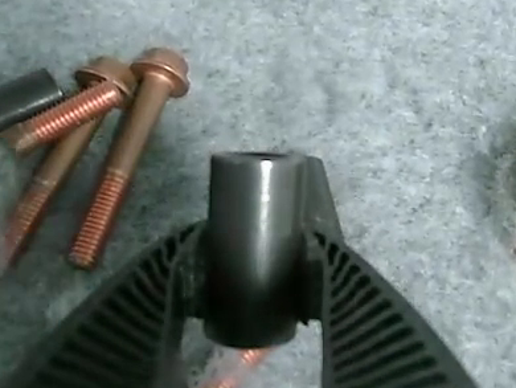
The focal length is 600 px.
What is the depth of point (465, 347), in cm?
17.4
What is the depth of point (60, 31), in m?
0.206
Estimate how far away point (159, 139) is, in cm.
19.1
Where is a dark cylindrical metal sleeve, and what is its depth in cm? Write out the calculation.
Location: (253, 239)
Edges: (254, 154), (254, 347)
Span in pixels = 347 - 154 = 193 px
Real span ≈ 3.6 cm
Distance = focal length * real span / span in pixels = 600 * 3.6 / 193 = 11.2 cm
